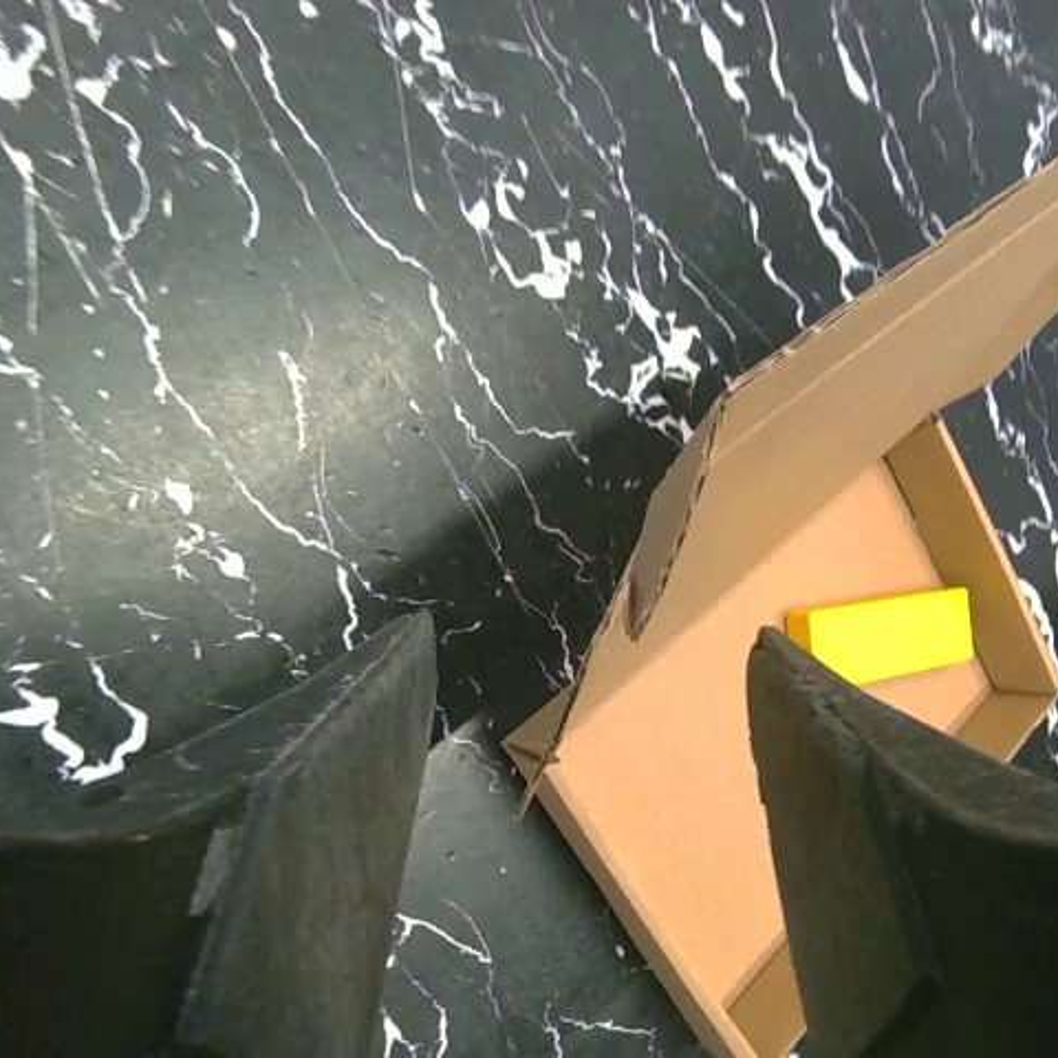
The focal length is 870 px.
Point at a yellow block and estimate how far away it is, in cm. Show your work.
Position in the image: (873, 640)
Edge pixels: (875, 601), (886, 677)
Size in pixels = √((886 − 875)² + (677 − 601)²) = 77 px
Physical size ≈ 2.9 cm
Distance from the camera = focal length × physical size ÷ size in pixels = 870 × 2.9 ÷ 77 = 32.8 cm
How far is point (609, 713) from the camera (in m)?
0.281
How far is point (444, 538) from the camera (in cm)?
25.9
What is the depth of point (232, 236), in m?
0.235
